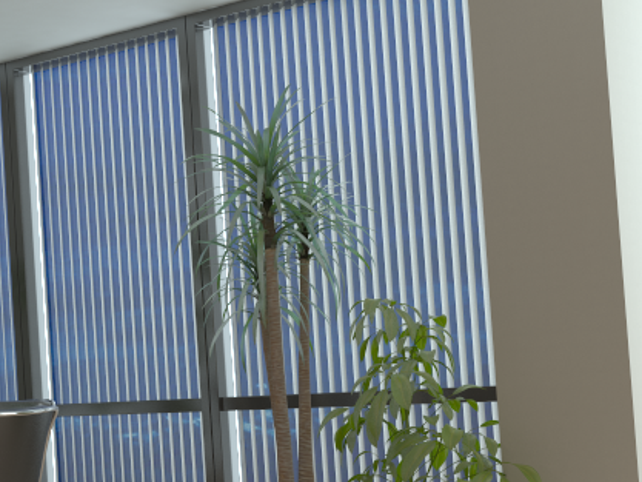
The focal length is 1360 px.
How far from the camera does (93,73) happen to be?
28.3 ft

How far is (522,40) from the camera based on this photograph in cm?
594

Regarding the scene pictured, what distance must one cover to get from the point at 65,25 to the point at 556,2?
11.0ft

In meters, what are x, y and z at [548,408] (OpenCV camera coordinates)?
(0.96, 0.71, 5.82)

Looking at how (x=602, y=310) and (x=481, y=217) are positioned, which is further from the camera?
(x=481, y=217)

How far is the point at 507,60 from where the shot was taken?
5.98 m

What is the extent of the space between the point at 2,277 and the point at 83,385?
40.2 inches

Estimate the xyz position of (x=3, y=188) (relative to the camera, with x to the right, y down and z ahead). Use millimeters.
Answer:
(-2123, -351, 8988)

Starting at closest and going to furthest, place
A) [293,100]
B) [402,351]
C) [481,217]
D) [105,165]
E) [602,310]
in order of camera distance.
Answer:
[602,310]
[402,351]
[481,217]
[293,100]
[105,165]

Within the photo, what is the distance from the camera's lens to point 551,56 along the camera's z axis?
586cm

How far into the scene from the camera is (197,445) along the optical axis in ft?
26.6

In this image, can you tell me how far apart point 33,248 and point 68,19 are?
1661 mm

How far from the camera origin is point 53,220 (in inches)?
347

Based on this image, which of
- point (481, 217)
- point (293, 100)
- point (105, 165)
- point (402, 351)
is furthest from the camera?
point (105, 165)

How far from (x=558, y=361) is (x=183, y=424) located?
9.99 ft

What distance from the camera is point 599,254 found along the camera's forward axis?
5718 millimetres

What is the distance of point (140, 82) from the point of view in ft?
27.6

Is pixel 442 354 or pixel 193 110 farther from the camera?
pixel 193 110

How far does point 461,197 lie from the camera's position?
7.20 meters

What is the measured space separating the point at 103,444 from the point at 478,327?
2763mm

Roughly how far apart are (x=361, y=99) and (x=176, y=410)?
2.15 m

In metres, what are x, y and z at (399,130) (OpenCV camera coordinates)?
(0.42, -0.59, 7.41)
